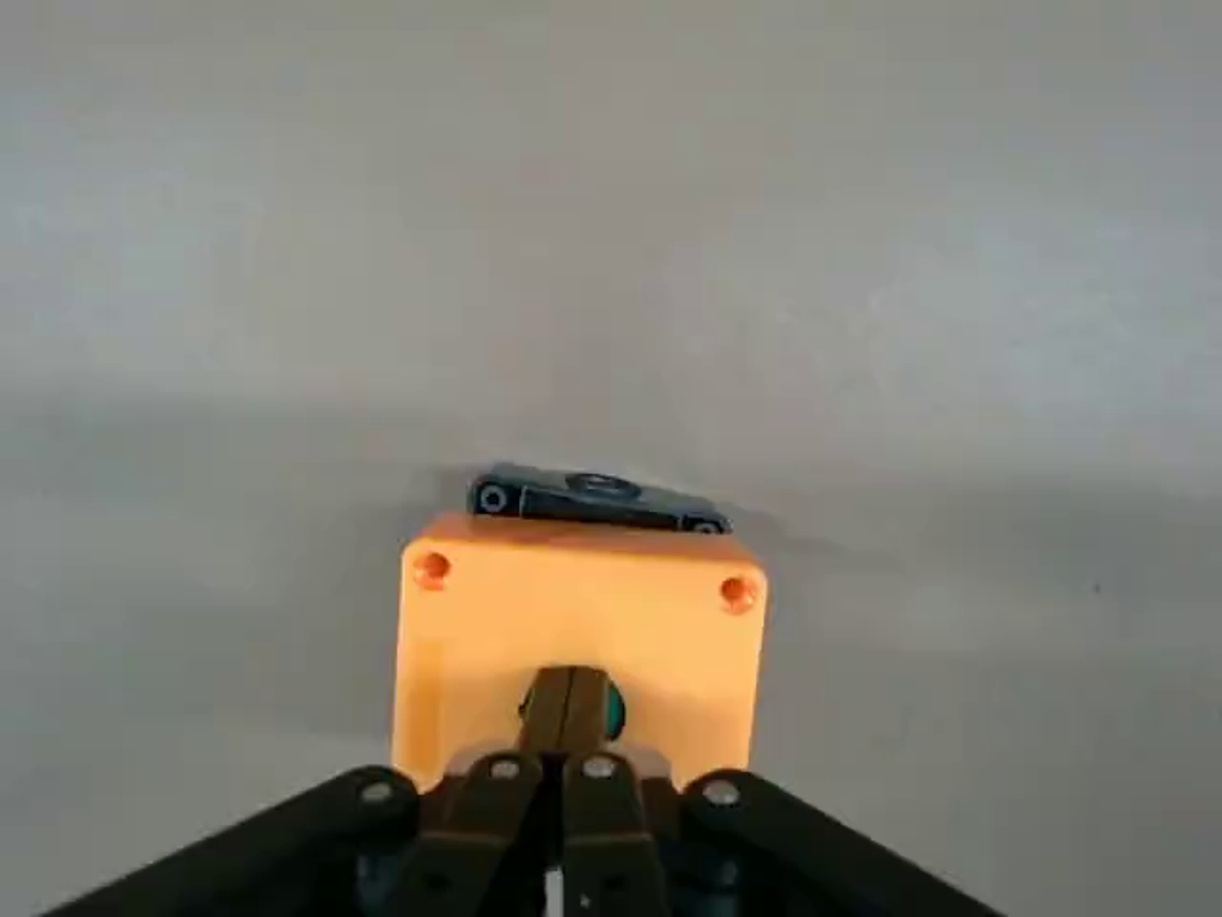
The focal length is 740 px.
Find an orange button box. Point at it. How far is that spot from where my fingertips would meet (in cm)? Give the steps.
Where the fingertips would meet: at (575, 709), depth ≈ 15.6 cm
Orange button box: at (579, 623), depth ≈ 15.4 cm
Forward = object depth − fingertip depth = 15.4 − 15.6 = -0.2 cm
Right of the fingertips ≈ 0.1 cm
Down from the fingertips ≈ -1.9 cm
Straight-line distance = √(forward² + right² + down²) = √((-0.2)² + 0.1² + (-1.9)²) = 1.9 cm
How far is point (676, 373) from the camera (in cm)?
22.5
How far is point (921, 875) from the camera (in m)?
0.086
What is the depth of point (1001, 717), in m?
0.242
